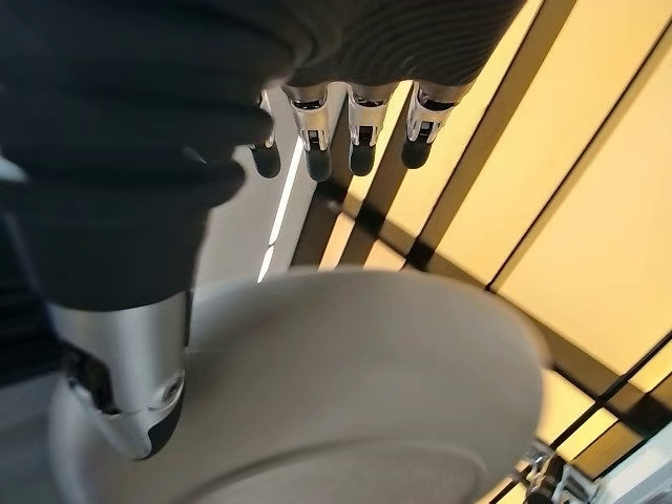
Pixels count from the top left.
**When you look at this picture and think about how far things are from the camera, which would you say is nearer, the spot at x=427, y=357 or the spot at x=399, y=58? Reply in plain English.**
Between the spot at x=427, y=357 and the spot at x=399, y=58, the lens is nearest to the spot at x=399, y=58.

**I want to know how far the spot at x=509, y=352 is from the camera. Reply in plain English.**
The scene depth at the spot at x=509, y=352 is 143 mm.

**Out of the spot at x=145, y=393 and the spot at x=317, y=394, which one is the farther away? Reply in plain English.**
Comparing the spot at x=145, y=393 with the spot at x=317, y=394, the object at greater depth is the spot at x=317, y=394.

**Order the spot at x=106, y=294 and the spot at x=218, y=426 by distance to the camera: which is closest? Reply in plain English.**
In the comparison between the spot at x=106, y=294 and the spot at x=218, y=426, the closer to the camera is the spot at x=106, y=294.

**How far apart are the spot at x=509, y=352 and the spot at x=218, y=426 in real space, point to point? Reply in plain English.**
The distance of the spot at x=509, y=352 from the spot at x=218, y=426 is about 126 mm.

